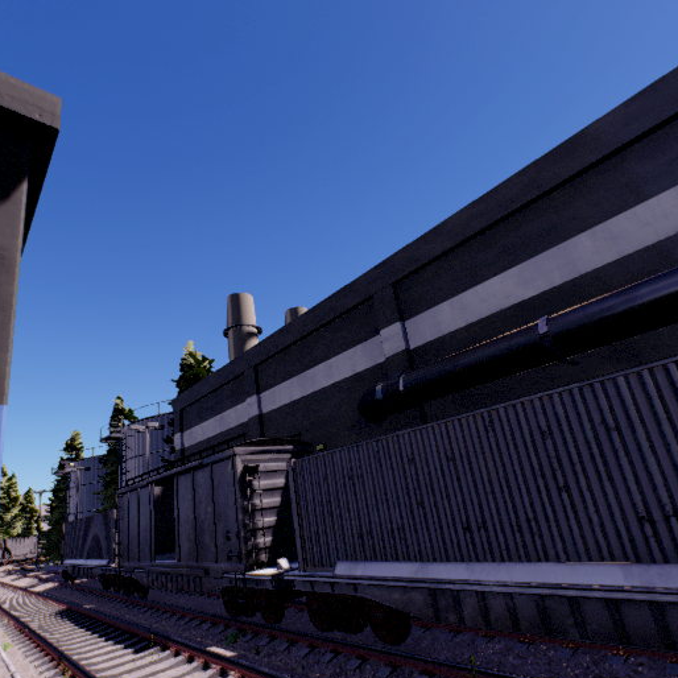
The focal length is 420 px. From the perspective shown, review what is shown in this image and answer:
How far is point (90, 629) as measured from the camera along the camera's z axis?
12.9m

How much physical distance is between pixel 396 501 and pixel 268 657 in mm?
4822

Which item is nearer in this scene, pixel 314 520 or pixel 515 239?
pixel 314 520

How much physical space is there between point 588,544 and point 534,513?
2.45ft

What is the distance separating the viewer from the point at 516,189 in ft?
40.8

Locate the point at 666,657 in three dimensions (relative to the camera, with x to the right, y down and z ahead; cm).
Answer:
(502, 492, 654)

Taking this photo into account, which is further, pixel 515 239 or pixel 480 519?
pixel 515 239

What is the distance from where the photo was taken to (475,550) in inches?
273

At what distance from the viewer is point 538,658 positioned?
23.4 feet

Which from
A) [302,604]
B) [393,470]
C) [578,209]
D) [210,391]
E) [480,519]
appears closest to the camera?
[480,519]

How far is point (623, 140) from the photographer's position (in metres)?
10.7

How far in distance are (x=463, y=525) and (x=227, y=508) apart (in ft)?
24.2

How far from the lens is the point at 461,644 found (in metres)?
8.15

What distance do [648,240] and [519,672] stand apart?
926 cm

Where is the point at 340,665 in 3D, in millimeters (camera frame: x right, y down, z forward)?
(29, 6420, 7863)

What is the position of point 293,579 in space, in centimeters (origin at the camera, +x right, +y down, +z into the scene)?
(-110, 575, 960)

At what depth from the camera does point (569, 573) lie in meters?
5.86

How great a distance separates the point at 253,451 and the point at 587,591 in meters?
8.96

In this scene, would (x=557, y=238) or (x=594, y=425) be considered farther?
(x=557, y=238)

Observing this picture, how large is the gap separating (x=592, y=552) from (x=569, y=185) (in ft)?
30.6

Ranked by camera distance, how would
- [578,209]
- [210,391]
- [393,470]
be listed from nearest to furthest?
[393,470] → [578,209] → [210,391]

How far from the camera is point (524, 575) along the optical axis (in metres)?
6.21

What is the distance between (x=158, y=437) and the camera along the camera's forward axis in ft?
111
